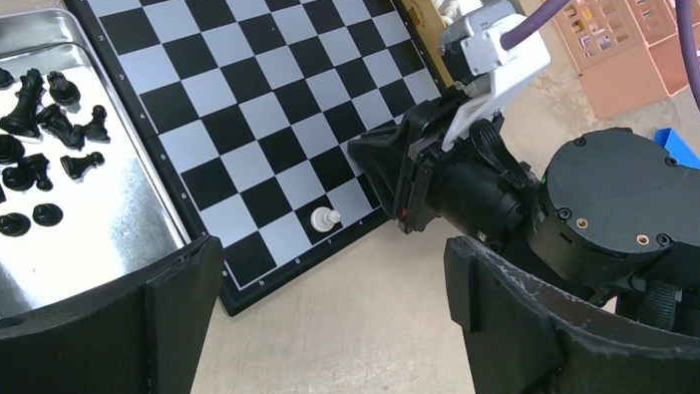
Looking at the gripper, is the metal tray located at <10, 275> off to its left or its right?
Left.
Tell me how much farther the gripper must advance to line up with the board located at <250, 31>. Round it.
Approx. 24 cm.
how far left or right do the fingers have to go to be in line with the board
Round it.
Left by 8 cm.
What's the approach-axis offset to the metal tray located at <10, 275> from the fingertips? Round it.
Approx. 5 cm.
